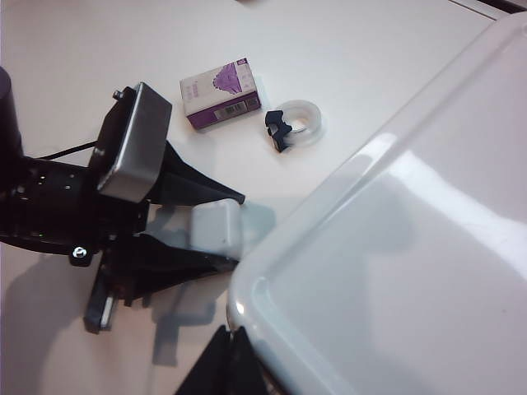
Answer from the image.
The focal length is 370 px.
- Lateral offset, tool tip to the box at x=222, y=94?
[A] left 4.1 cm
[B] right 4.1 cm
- A
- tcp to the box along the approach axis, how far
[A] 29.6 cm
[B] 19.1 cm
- A
